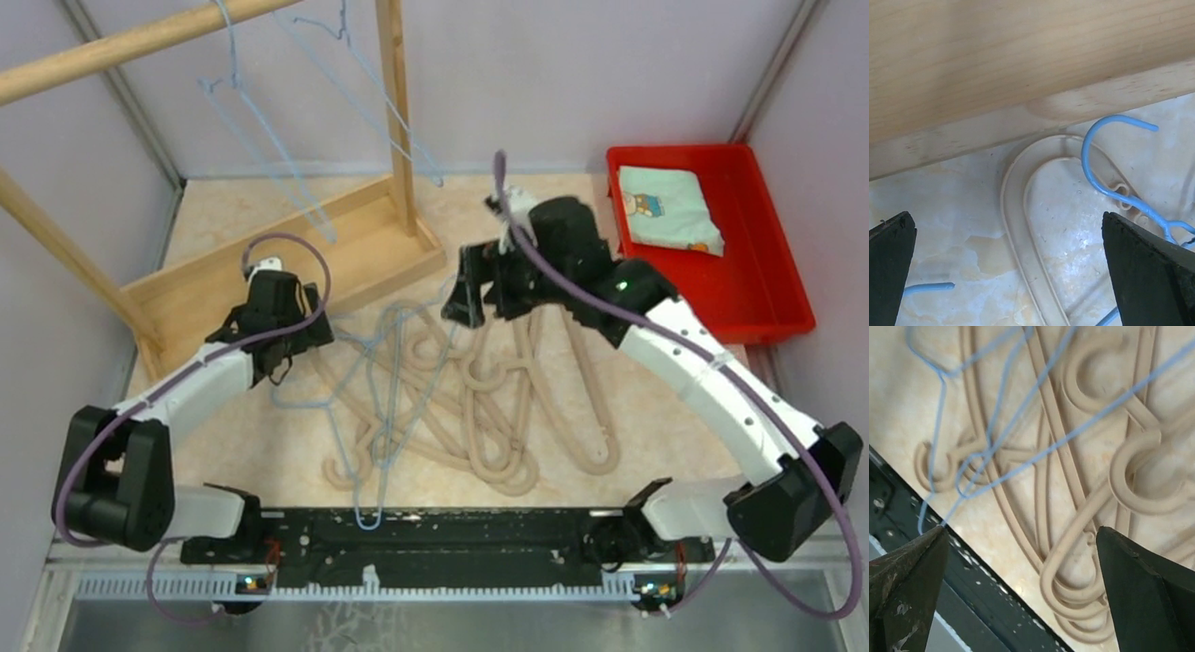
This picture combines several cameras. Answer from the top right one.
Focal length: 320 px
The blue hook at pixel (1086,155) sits 0.066 m from the gripper's fingertips.
